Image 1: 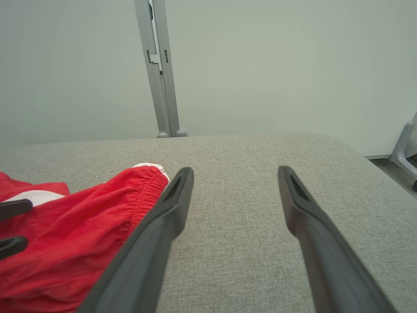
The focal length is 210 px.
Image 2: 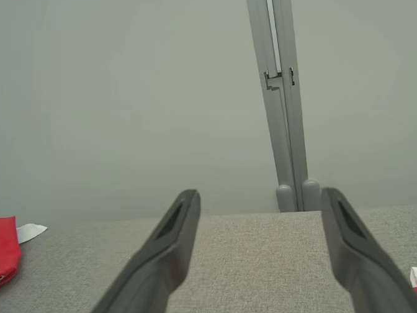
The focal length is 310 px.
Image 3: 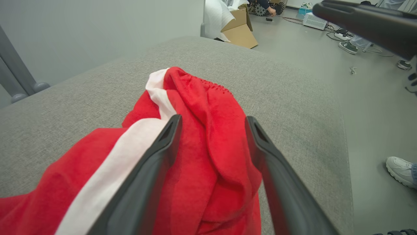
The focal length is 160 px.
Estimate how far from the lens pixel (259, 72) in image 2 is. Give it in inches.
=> ~22.0 in
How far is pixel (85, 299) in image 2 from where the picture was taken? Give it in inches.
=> ~12.8 in
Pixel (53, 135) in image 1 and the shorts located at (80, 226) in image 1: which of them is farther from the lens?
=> pixel (53, 135) in image 1
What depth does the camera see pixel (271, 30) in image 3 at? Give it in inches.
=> ~74.5 in
